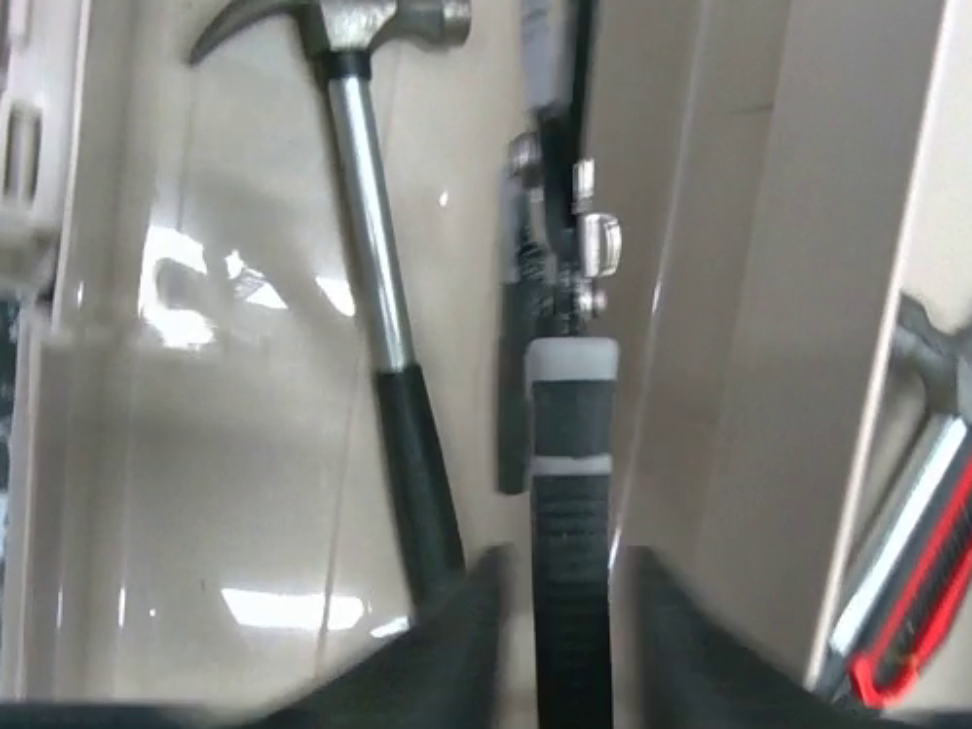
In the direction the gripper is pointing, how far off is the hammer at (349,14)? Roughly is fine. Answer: 173 millimeters
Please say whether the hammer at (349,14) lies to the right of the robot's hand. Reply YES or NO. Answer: NO
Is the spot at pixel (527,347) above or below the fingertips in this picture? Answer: above
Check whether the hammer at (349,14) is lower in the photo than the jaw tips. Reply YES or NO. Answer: NO
